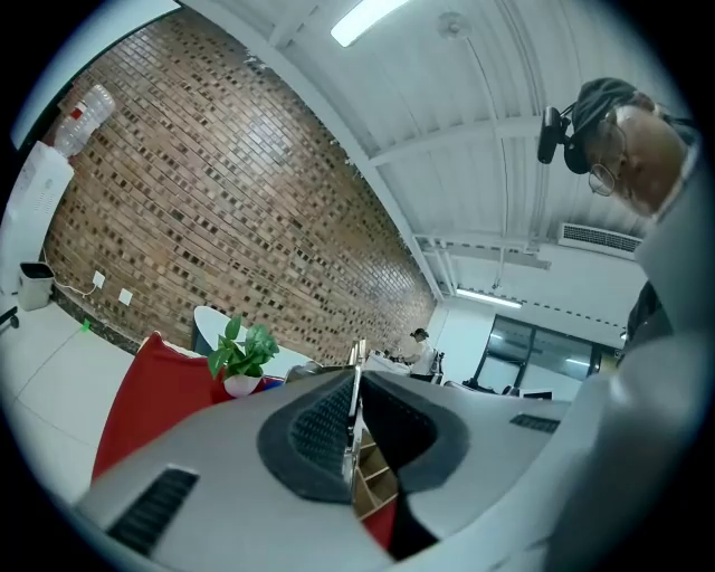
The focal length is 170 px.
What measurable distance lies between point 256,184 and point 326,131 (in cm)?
103.8

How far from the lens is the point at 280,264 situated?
5.124ft

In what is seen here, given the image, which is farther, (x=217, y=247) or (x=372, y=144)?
(x=372, y=144)

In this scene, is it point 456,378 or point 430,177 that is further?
point 456,378

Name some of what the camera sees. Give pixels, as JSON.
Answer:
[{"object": "clip", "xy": [354, 416]}]

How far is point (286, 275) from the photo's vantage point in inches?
63.97

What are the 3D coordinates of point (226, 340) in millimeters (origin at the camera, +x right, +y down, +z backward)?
(-366, 160, -398)

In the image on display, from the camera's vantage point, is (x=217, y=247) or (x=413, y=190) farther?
(x=413, y=190)

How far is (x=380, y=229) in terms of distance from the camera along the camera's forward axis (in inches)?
95.25

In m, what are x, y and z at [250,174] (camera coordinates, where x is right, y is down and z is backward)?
(-0.908, -0.940, -1.178)

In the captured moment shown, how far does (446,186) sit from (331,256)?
189.9 centimetres

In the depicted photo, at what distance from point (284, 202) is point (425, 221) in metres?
2.531

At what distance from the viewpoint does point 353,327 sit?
247.3 centimetres

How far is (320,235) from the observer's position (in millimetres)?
1783

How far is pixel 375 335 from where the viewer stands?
115.25 inches

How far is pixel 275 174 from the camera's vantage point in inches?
51.80

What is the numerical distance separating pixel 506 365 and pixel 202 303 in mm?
5794

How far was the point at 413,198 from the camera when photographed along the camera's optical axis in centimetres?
259.5
